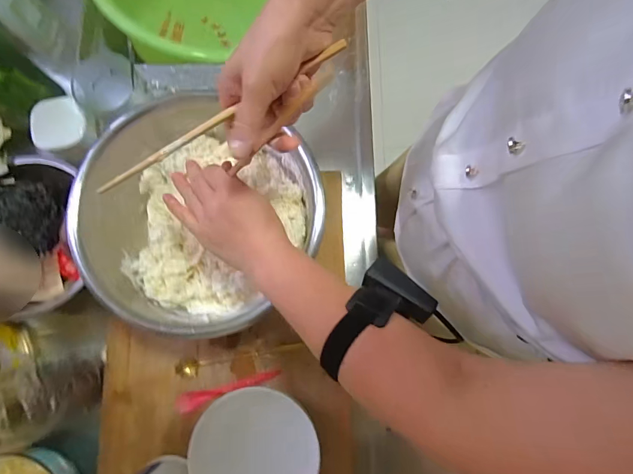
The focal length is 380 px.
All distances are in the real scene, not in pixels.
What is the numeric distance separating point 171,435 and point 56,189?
366 mm

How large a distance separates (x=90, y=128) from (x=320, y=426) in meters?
0.493

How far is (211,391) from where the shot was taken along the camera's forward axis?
0.499 m

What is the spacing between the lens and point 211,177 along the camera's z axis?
38.6 cm

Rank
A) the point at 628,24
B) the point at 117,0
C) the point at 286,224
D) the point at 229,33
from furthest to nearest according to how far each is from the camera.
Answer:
the point at 229,33
the point at 117,0
the point at 286,224
the point at 628,24

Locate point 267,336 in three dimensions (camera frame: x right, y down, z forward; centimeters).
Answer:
(-6.8, 13.7, 52.0)

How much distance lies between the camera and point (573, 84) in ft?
0.672

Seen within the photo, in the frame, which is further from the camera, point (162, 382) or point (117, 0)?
point (117, 0)

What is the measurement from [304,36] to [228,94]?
7.7cm

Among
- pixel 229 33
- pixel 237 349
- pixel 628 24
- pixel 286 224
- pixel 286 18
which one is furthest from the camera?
pixel 229 33

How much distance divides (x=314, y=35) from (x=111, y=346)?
18.58 inches

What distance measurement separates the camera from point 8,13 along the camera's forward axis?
0.529 metres

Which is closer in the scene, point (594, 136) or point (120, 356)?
point (594, 136)

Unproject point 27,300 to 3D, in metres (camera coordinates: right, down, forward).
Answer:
(-0.380, 0.084, 0.494)

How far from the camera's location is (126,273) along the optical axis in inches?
18.62

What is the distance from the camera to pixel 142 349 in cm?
51.0

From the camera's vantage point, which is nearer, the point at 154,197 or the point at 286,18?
the point at 286,18

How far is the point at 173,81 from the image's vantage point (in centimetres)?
58.3

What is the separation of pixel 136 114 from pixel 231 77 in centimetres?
21.0

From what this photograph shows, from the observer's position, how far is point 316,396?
50.6cm

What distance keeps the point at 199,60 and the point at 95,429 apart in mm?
614

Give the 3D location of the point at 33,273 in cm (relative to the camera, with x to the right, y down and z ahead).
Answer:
(-37.0, 4.7, 49.2)

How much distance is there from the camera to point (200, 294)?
19.17 inches
